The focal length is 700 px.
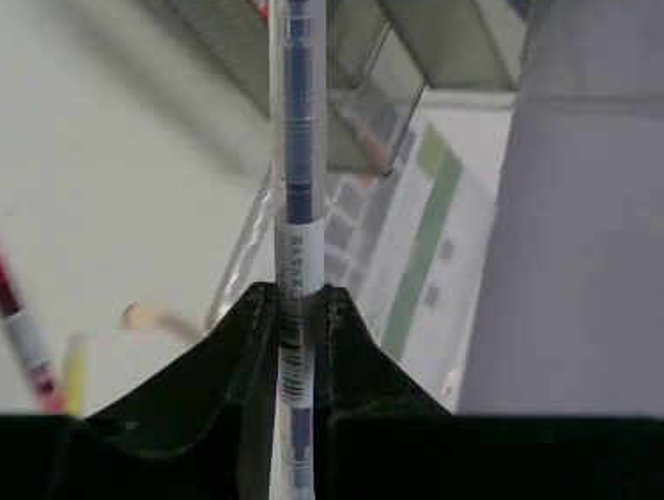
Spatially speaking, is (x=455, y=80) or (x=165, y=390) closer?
(x=165, y=390)

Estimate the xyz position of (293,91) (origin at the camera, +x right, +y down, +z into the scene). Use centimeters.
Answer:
(-0.7, -2.8, 12.3)

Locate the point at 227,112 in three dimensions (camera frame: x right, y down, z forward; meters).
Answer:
(-0.063, -0.083, 0.415)

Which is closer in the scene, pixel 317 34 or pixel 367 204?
pixel 317 34

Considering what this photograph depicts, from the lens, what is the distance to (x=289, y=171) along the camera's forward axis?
13.1 cm

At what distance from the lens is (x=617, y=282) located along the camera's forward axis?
0.715 meters

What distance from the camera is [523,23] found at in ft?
1.184

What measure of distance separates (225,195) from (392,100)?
0.379 ft

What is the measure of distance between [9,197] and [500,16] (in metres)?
0.245

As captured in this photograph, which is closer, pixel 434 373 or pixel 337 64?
pixel 337 64

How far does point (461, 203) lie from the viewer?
0.665 meters

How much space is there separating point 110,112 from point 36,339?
0.388 feet

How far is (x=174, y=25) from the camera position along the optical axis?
375 millimetres

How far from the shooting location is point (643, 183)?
71.6 centimetres

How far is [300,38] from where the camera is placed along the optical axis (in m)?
0.119

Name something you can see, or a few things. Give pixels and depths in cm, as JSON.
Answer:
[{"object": "blue pen", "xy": [296, 94], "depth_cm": 12.3}]

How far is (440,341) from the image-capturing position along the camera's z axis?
0.662 m

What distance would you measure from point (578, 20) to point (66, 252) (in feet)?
0.978
